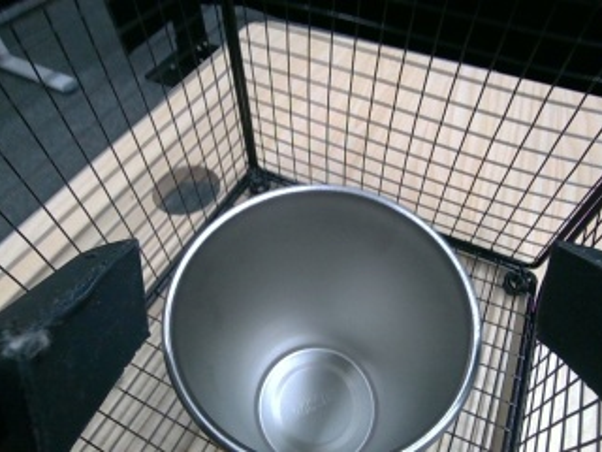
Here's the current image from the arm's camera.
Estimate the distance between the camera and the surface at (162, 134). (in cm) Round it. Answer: 35 cm
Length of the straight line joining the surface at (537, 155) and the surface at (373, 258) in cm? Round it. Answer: 24 cm
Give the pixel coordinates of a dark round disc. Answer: (187, 189)
